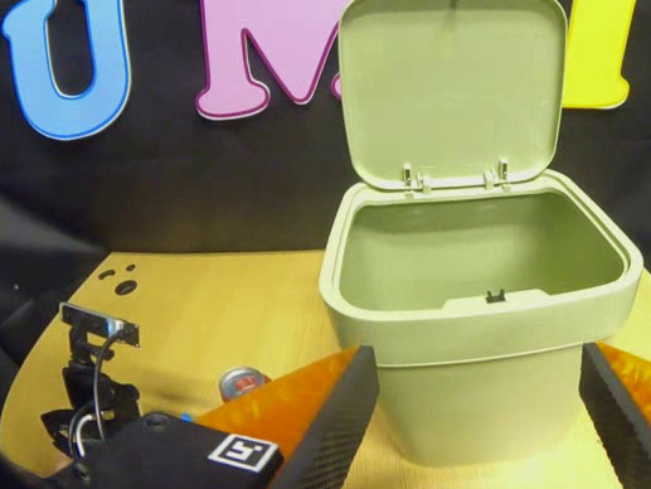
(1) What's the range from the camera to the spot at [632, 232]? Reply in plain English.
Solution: Approximately 63.8 cm.
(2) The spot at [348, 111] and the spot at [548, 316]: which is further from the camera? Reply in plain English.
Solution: Looks like the spot at [348, 111].
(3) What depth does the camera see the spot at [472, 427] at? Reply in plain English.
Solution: The camera is 28.3 cm from the spot at [472, 427].
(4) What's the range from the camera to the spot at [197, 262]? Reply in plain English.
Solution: 84.7 cm from the camera.
